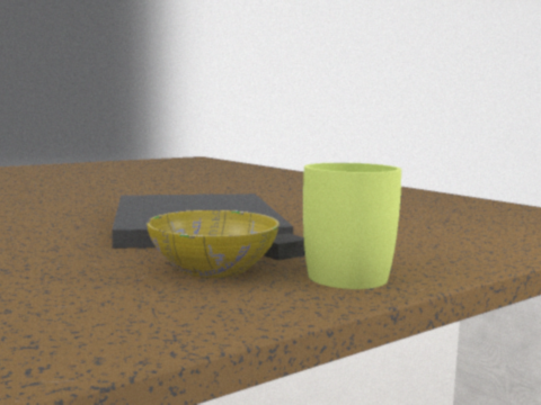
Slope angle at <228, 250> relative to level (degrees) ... 67°
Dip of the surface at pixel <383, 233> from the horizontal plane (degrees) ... 87°
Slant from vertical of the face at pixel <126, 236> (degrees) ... 0°
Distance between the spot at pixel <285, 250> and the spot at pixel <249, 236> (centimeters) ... 10.4 cm
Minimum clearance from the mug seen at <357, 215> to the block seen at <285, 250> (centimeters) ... 2.0 cm
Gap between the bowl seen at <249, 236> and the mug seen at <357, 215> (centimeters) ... 2.4 cm
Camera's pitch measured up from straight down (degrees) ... 80°
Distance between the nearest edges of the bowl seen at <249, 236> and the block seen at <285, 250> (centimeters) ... 1.8 cm
